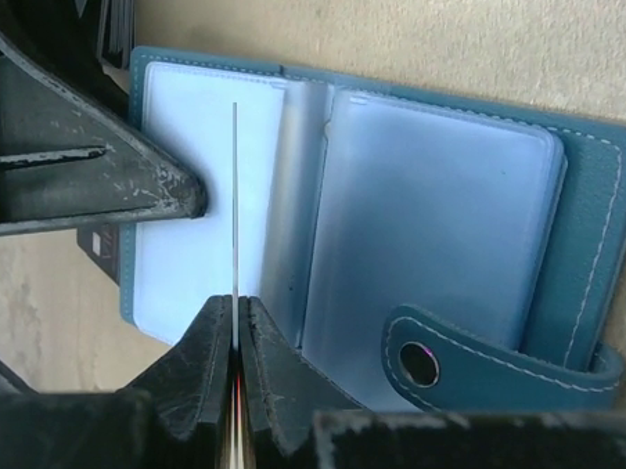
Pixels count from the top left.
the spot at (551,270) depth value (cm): 12.4
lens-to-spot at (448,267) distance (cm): 13.7
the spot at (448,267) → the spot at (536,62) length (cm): 4.7
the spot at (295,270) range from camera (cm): 17.3
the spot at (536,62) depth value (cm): 12.8
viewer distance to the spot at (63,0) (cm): 22.7
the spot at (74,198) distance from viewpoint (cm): 18.9
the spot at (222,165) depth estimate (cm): 17.9
